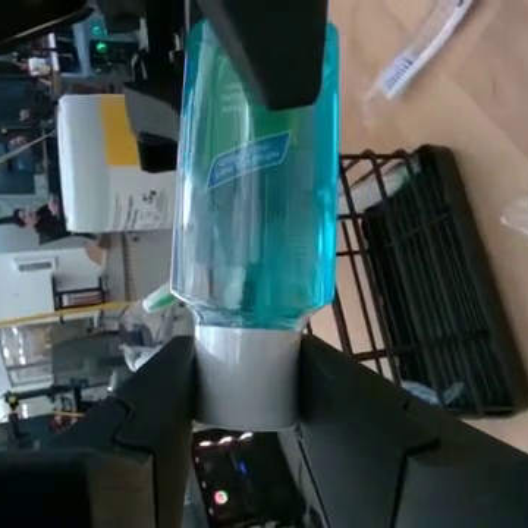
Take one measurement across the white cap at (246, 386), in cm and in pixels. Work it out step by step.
Actual span ≈ 1.9 cm
Edges: (246, 430), (248, 329)
Span in pixels = sqrt((248 - 246)^2 + (430 - 329)^2) = 101 px
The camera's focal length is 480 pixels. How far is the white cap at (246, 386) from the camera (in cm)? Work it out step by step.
Depth = focal length * actual span / span in pixels = 480 * 1.9 / 101 = 9.0 cm
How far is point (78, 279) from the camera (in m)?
5.205
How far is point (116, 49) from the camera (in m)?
4.263
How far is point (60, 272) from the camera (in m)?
5.094
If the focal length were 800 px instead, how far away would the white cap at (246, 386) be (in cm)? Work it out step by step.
Depth = focal length * actual span / span in pixels = 800 * 1.9 / 101 = 15.0 cm
